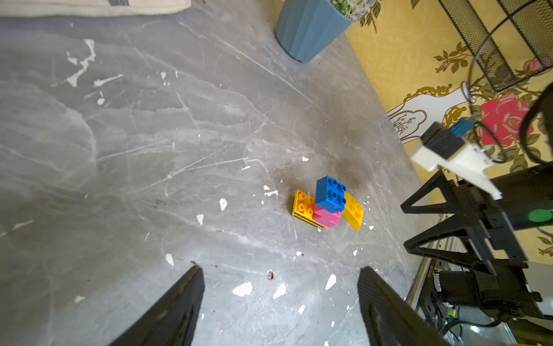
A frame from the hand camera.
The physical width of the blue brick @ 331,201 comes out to 4 cm.
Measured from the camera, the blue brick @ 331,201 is 22 cm away.
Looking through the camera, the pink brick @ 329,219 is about 26 cm away.
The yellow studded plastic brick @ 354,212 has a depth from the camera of 33 cm.
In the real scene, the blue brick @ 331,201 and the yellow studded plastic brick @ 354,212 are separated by 13 cm, point to point.
